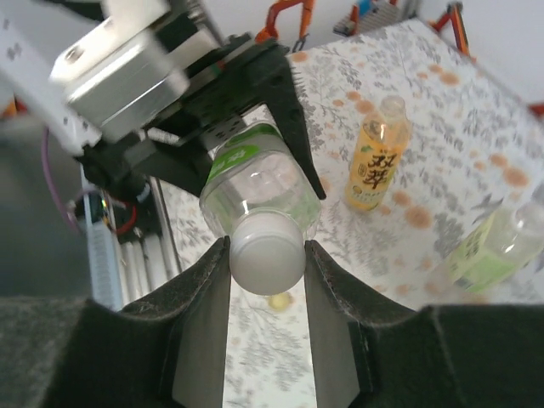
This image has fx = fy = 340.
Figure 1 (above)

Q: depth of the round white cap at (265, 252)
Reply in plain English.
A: Looks like 13.7 centimeters.
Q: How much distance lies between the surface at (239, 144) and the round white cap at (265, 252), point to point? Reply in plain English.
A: They're about 8.8 centimeters apart.
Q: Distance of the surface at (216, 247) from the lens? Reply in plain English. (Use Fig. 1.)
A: I'd say 12.9 centimeters.
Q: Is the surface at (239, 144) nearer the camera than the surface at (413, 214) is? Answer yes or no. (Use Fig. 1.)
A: yes
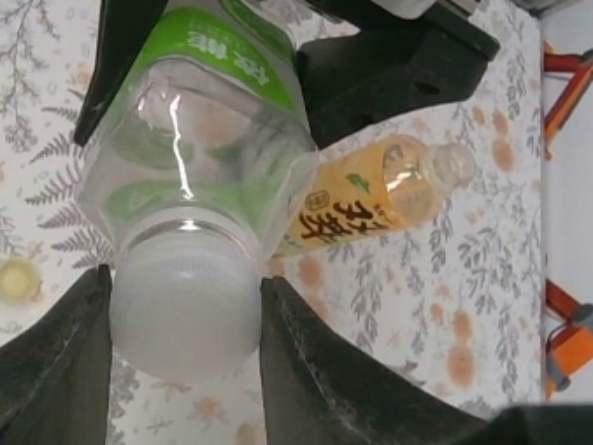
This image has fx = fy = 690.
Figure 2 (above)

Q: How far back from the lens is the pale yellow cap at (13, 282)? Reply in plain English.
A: It's roughly 45.4 centimeters from the lens.
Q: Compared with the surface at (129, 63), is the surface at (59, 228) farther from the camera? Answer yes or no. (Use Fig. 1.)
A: yes
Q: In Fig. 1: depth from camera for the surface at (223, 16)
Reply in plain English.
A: It's about 72.6 centimeters away.
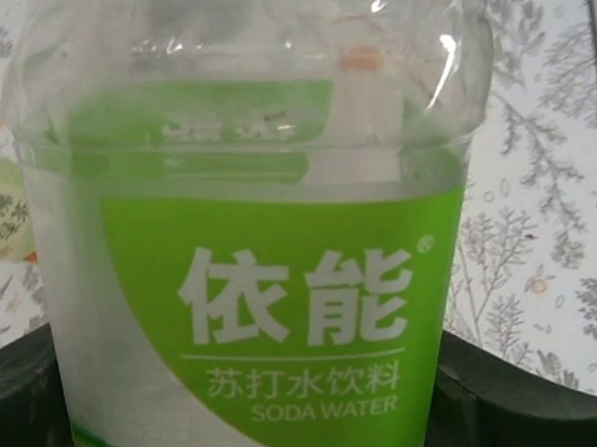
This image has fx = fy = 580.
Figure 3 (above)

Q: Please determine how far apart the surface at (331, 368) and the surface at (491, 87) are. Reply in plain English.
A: Roughly 36.6 centimeters in a straight line.
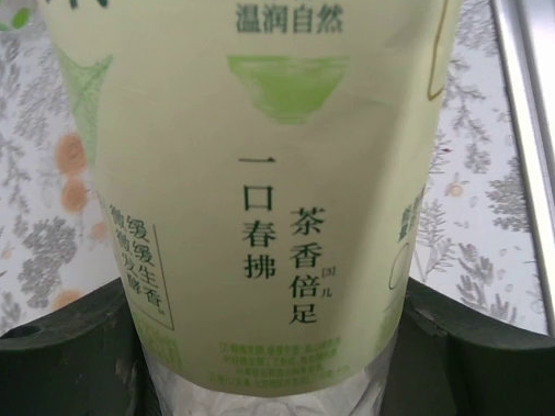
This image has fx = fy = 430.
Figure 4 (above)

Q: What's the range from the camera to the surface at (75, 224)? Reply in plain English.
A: The camera is 38.9 centimeters from the surface at (75, 224).
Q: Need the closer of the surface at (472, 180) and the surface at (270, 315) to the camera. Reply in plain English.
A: Closer: the surface at (270, 315)
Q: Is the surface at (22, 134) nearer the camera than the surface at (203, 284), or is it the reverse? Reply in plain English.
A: Going with the surface at (203, 284).
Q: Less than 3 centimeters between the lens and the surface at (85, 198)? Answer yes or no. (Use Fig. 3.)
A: no
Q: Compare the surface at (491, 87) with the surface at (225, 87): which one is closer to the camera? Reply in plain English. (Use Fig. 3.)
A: Going with the surface at (225, 87).
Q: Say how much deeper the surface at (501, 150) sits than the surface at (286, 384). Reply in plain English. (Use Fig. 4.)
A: 23.5 centimeters more distance.
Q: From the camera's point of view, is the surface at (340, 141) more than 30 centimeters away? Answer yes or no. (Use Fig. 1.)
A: yes
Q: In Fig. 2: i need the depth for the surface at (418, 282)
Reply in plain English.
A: It's 70.9 centimeters away.
